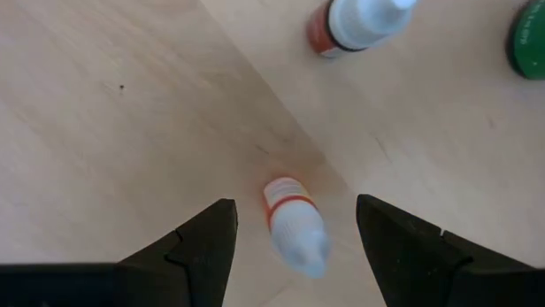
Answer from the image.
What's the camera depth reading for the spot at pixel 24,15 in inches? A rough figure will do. around 4 inches
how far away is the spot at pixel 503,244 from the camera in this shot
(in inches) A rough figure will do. around 6 inches
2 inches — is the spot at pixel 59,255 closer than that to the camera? no
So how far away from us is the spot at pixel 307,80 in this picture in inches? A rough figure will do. around 5 inches
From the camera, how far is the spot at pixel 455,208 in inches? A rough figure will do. around 6 inches
